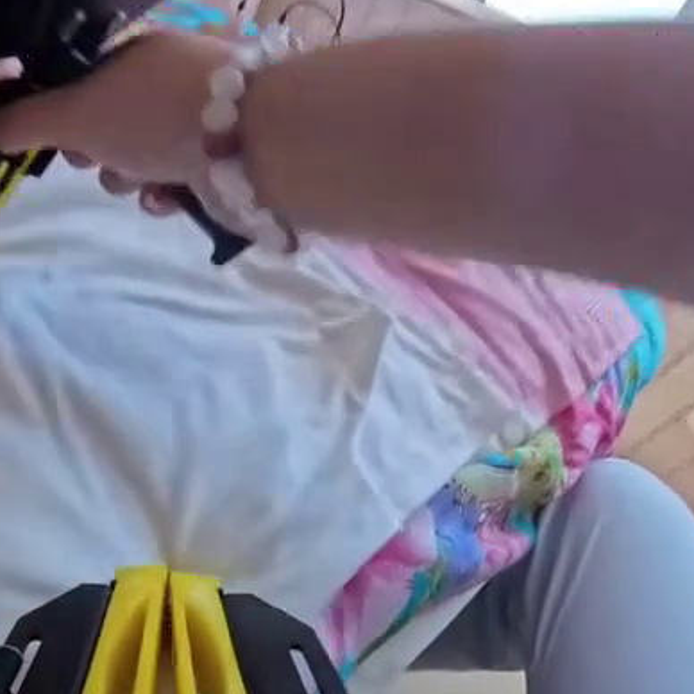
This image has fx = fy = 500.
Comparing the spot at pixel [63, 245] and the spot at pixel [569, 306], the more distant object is the spot at pixel [569, 306].
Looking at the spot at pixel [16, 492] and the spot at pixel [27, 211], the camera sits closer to the spot at pixel [16, 492].
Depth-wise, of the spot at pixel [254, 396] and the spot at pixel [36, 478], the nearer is the spot at pixel [36, 478].
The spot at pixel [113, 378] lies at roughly 18.1 cm from the camera.
